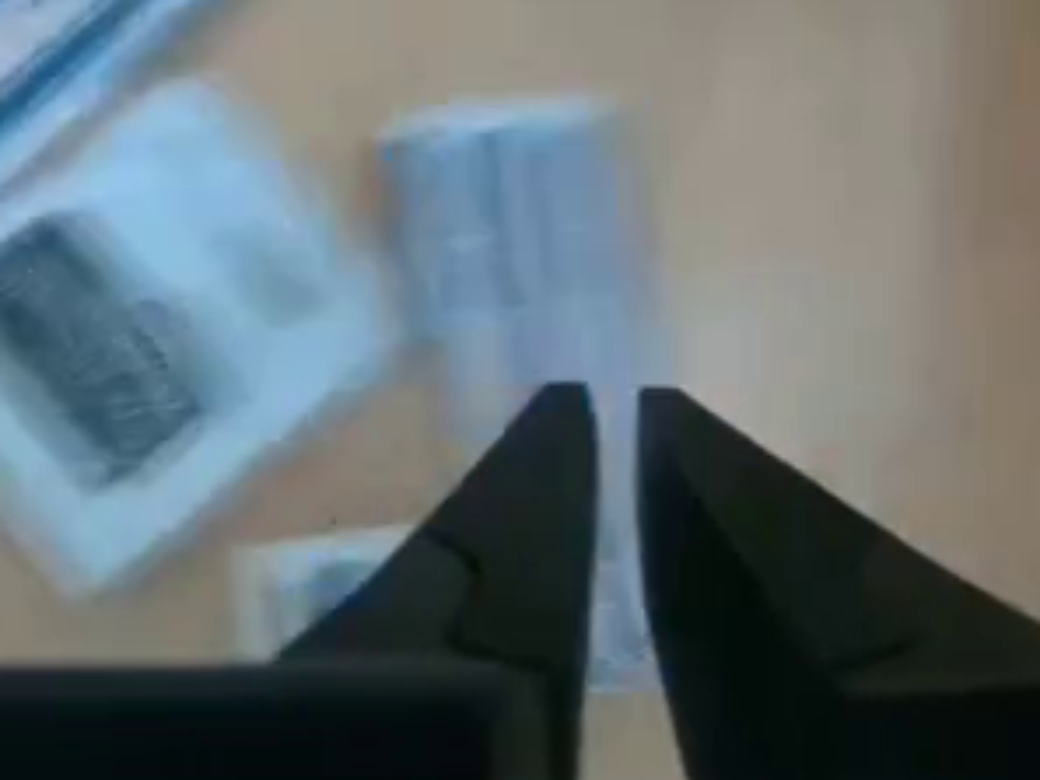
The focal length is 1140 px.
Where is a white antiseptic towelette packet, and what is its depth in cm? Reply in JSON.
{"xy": [134, 330], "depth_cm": 16.0}
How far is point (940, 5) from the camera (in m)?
0.194
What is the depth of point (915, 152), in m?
0.187
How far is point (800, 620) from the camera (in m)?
0.063
